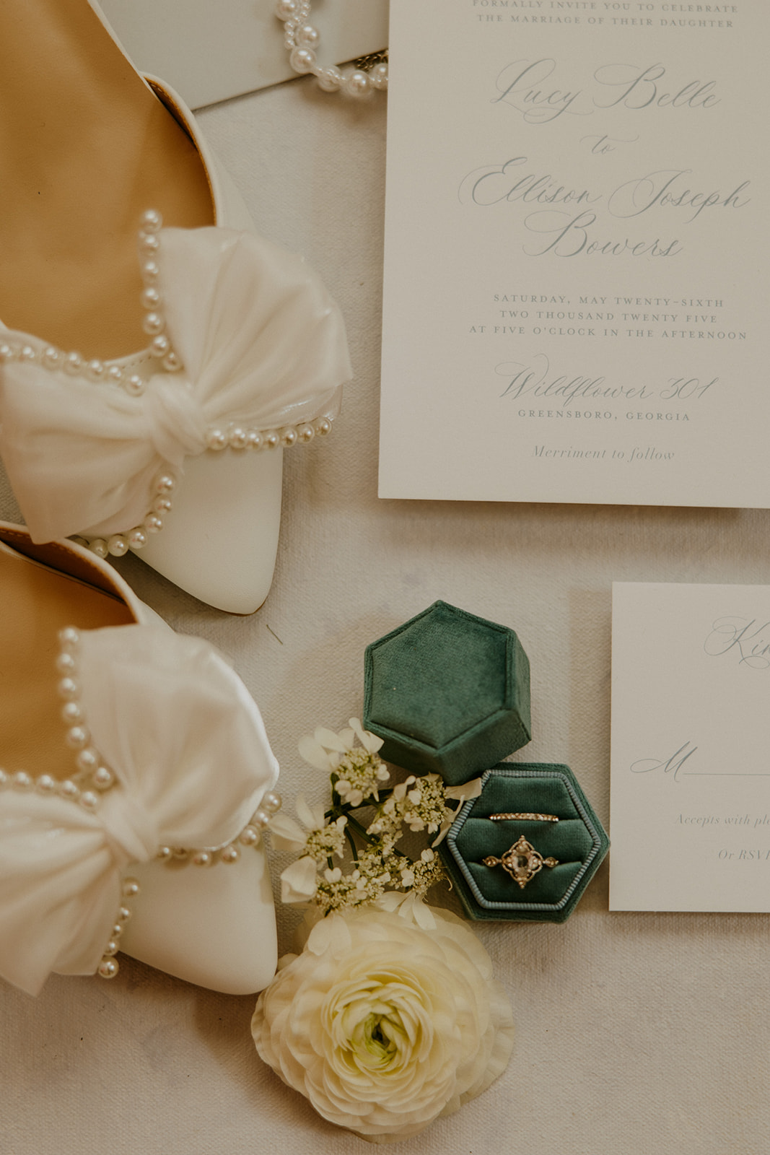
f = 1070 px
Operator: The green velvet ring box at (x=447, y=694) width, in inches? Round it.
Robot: 2 in
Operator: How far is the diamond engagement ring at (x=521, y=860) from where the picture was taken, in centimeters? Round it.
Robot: 30 cm
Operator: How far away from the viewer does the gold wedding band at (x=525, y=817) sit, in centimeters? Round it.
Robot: 30 cm
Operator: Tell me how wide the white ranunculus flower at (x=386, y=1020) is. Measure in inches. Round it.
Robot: 3 in
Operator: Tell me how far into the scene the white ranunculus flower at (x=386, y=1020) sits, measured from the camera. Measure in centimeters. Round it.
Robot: 29 cm
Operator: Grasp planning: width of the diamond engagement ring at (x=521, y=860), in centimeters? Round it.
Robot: 2 cm
